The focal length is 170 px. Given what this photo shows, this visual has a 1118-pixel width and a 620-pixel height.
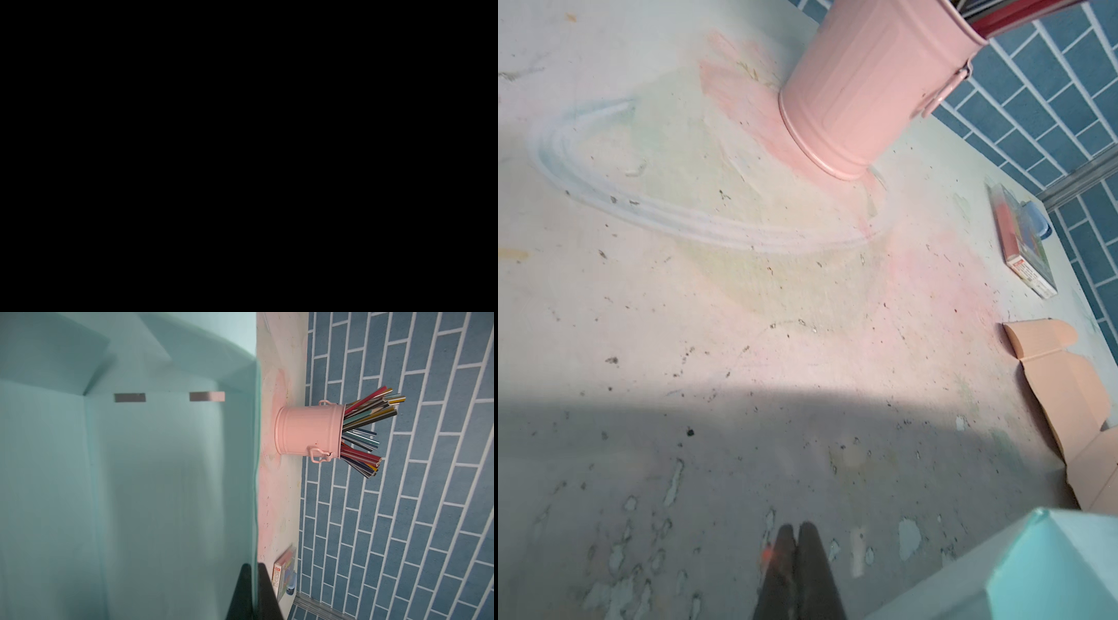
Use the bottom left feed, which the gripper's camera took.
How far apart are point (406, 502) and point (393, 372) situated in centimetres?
31.4

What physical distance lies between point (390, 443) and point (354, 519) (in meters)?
0.235

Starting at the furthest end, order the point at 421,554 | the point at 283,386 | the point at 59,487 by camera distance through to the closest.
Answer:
the point at 421,554
the point at 283,386
the point at 59,487

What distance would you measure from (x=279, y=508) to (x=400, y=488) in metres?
0.342

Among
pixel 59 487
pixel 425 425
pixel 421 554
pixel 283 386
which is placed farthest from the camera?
pixel 421 554

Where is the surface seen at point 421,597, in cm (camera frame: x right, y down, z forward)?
(50.4, 34.7, 51.5)

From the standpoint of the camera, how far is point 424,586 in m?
0.502

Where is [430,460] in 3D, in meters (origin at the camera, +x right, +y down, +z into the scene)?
(0.434, -0.031, 0.423)

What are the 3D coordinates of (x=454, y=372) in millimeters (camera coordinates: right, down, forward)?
(429, -200, 368)

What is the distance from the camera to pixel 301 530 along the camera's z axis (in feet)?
2.180

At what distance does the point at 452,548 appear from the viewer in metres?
0.446

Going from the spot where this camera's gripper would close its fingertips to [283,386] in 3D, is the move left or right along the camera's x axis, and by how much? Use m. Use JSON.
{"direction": "right", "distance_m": 0.066}

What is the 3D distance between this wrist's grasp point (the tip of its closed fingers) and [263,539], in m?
0.278

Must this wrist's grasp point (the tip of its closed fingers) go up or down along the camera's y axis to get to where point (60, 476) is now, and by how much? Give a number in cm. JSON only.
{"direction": "up", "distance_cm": 4.9}

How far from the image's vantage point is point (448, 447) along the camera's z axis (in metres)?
0.401

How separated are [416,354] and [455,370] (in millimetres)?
79

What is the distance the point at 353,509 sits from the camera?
0.545 meters

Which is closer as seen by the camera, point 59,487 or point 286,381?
point 59,487

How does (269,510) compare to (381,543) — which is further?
(381,543)

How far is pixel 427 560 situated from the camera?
48.1 centimetres

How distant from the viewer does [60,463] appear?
0.091 meters

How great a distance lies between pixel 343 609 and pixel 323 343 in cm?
85.2

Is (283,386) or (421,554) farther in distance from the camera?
(421,554)

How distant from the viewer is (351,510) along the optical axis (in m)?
0.551

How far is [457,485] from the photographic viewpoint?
410mm

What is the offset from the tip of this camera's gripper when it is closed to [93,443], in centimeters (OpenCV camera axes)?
(-9.0, -6.7, 0.6)

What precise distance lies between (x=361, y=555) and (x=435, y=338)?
0.561 meters
